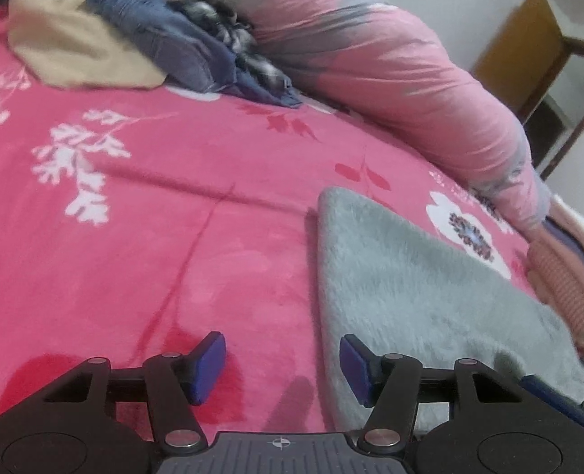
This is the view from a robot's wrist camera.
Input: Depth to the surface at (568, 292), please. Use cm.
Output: 55.2
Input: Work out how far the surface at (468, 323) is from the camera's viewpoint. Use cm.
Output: 27.9
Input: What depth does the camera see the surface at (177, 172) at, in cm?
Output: 25.0
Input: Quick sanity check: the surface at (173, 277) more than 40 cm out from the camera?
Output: no
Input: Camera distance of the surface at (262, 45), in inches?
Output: 23.7
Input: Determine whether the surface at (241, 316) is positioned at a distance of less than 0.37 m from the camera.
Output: yes
